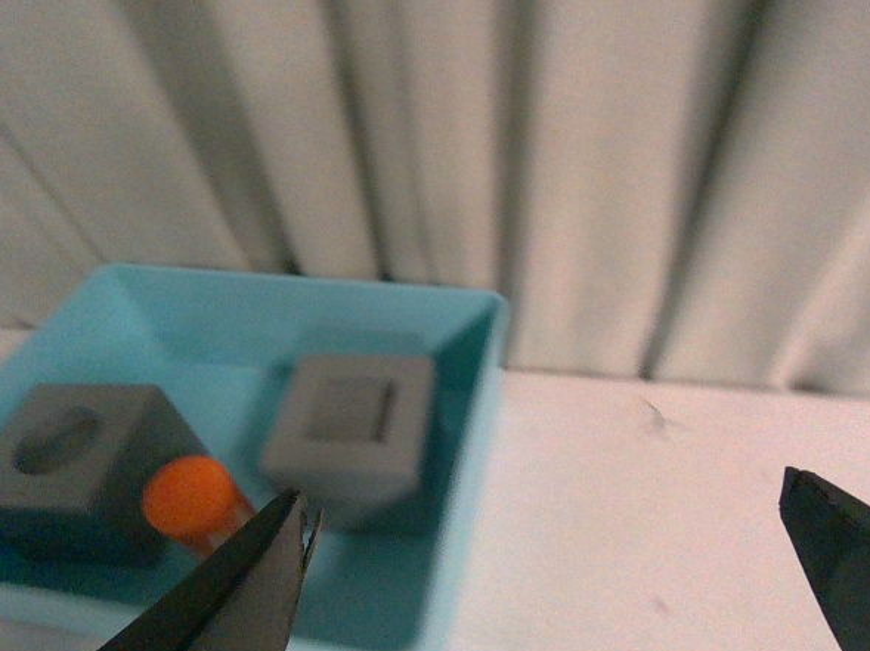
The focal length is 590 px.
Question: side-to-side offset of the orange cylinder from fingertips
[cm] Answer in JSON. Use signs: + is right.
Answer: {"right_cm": -16.1}

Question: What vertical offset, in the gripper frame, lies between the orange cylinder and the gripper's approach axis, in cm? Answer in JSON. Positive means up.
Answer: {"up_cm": -15.6}

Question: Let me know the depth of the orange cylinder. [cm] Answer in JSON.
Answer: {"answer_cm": 31.9}

